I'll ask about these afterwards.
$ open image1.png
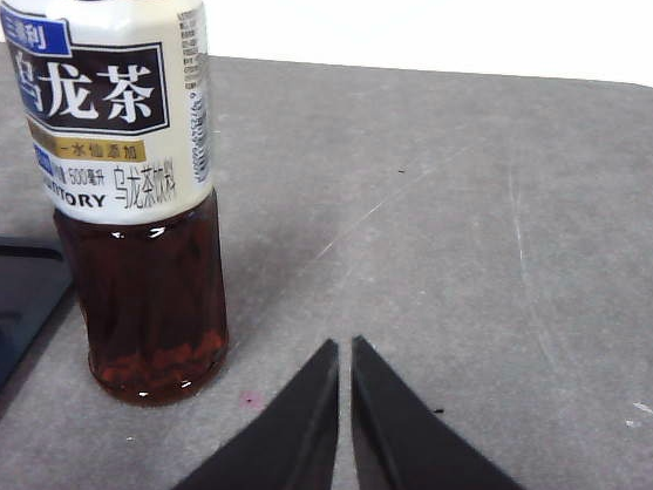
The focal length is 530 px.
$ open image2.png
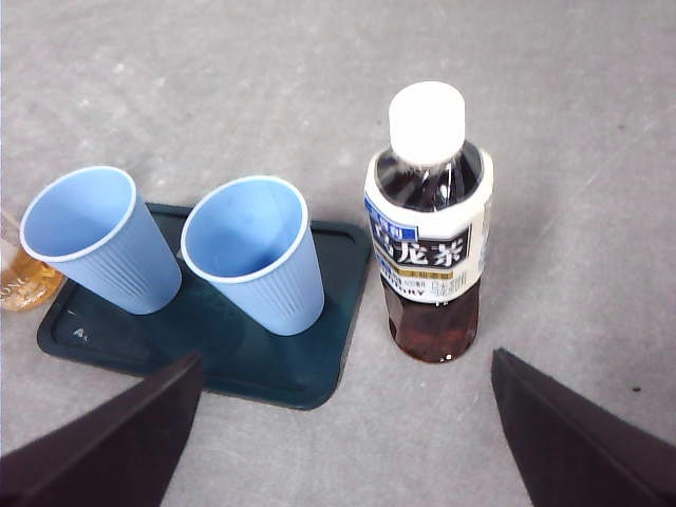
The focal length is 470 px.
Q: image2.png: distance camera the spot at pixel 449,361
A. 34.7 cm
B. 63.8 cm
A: A
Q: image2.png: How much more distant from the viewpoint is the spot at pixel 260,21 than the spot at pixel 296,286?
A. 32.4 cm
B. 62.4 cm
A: A
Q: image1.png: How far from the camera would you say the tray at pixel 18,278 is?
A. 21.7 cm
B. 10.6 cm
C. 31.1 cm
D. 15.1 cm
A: C
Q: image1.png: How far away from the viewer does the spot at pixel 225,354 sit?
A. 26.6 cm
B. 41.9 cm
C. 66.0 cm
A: A
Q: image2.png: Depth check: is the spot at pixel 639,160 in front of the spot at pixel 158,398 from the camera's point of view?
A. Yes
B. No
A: B
